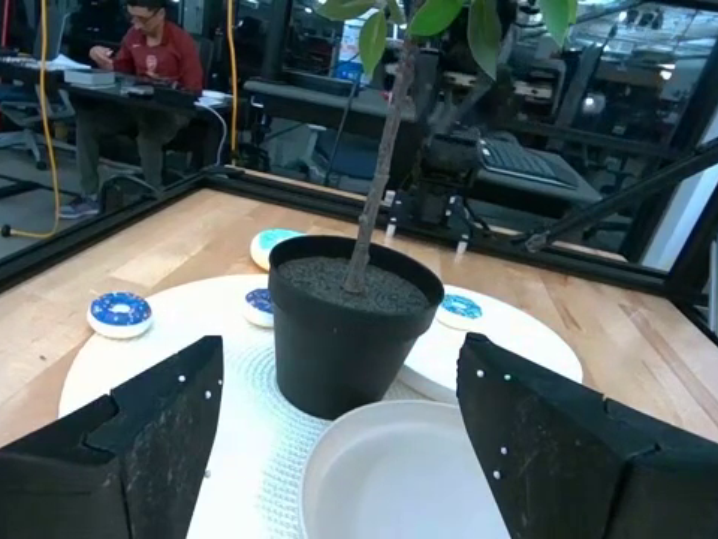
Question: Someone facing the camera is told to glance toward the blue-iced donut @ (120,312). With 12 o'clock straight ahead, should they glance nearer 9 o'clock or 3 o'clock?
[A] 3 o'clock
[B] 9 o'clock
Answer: [A] 3 o'clock

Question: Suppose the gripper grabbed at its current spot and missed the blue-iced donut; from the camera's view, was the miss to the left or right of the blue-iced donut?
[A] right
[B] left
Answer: [A] right

